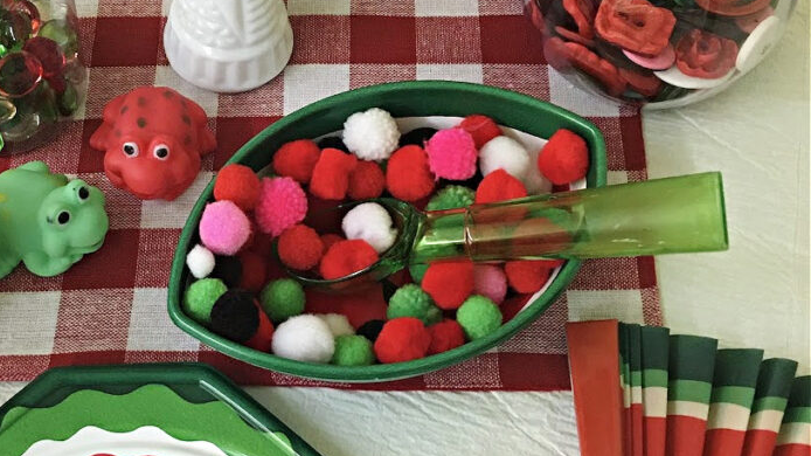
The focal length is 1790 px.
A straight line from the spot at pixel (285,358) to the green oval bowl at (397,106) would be 11.1 cm long.
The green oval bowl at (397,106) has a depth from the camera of 66.5 cm.
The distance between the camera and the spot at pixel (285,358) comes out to 61.7 cm.
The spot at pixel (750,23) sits 65.5 cm from the camera.
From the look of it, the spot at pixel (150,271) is 66.7 cm from the camera.
